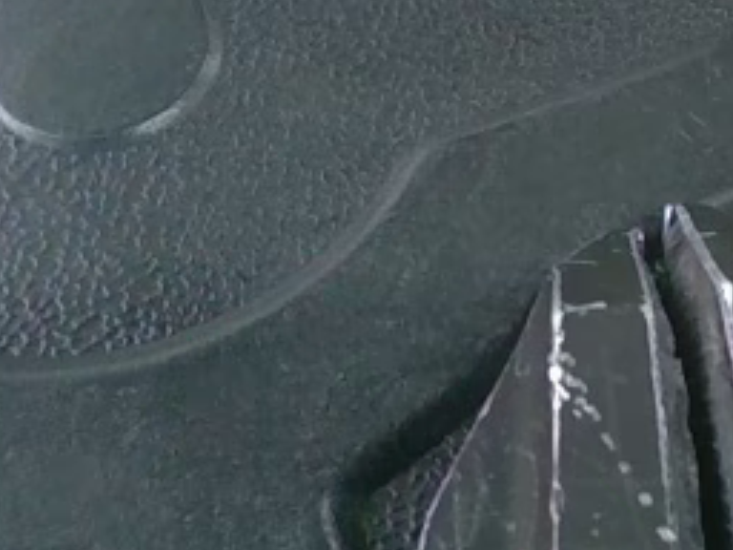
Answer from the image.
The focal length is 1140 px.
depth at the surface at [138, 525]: 95 mm
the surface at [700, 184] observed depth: 117 mm
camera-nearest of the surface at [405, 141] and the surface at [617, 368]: the surface at [617, 368]
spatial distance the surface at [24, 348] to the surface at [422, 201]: 39 mm
